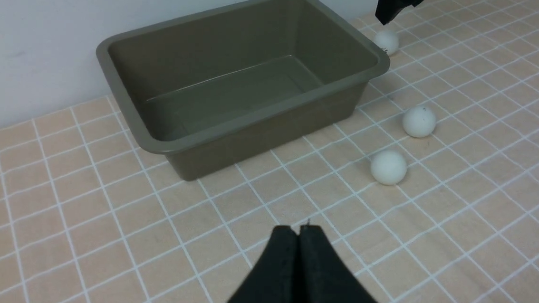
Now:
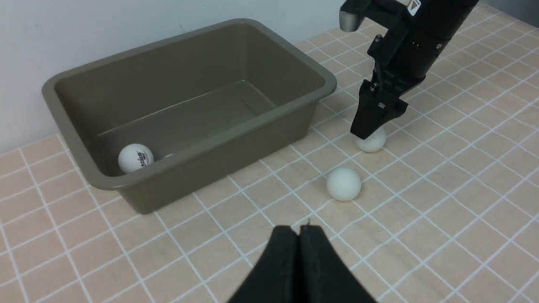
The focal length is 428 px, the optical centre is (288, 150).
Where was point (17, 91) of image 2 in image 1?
[72, 51]
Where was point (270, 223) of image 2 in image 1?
[310, 201]
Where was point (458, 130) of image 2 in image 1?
[513, 121]
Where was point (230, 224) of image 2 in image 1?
[271, 198]
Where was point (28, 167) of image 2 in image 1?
[78, 126]
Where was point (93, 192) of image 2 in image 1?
[140, 155]
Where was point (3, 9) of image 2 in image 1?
out of view
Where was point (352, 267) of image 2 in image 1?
[390, 252]
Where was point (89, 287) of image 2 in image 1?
[132, 246]
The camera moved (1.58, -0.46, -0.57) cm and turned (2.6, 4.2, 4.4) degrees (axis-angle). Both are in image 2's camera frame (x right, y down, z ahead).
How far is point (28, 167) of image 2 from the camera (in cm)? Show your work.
Match in image 1: (78, 126)
Lens distortion: small
Without the rotation = (78, 126) rotated by (-2.6, -4.2, -4.4) degrees = (37, 163)
Shift in x = 37 − 28 = 9 px, too small to triangulate
Depth ≈ 55.0 cm
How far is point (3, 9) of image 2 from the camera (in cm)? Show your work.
Match in image 1: out of view, so can't triangulate
Depth ≈ 47.5 cm
